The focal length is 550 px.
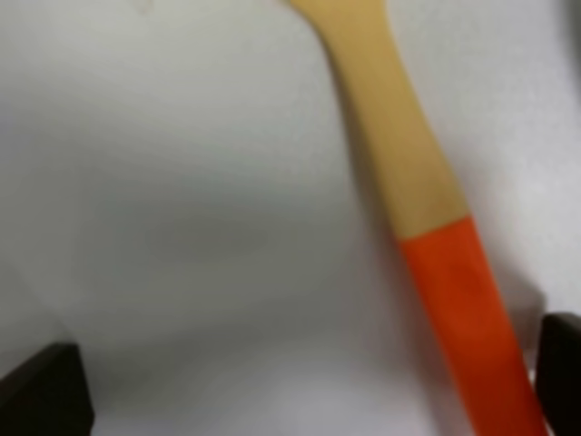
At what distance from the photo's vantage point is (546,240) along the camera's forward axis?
120mm

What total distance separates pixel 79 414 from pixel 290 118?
0.075m

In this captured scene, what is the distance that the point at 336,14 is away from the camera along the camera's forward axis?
0.101m

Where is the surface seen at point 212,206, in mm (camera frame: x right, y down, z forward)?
(-15, -2, 110)

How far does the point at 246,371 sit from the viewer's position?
4.79 inches

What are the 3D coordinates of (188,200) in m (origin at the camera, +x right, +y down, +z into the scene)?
(-0.020, -0.003, 0.109)

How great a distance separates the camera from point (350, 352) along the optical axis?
0.122 m

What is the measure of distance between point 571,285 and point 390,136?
0.056m

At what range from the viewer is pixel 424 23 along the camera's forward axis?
10.6 cm

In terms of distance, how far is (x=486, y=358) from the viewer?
11.0 centimetres

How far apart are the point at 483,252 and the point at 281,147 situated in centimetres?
4.5

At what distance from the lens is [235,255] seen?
11.4cm

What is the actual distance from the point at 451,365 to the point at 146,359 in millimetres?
64

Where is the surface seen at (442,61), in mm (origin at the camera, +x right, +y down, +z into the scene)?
(30, -30, 109)

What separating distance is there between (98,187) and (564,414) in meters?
0.100

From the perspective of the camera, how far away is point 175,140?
0.105 meters

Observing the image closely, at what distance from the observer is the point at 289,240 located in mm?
113
